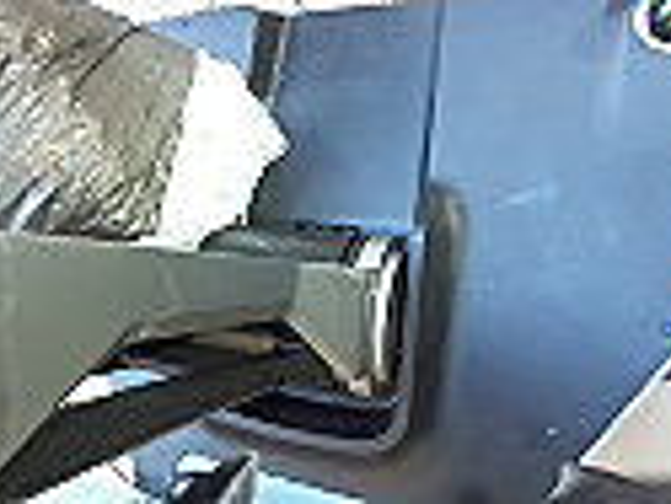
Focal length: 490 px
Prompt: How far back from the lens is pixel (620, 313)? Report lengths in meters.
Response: Somewhere near 0.348 meters.

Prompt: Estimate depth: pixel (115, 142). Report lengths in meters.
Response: Maybe 0.296 meters.

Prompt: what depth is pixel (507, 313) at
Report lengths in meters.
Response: Somewhere near 0.371 meters.

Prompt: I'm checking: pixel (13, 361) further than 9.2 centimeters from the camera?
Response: Yes.

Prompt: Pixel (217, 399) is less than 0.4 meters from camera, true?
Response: Yes.

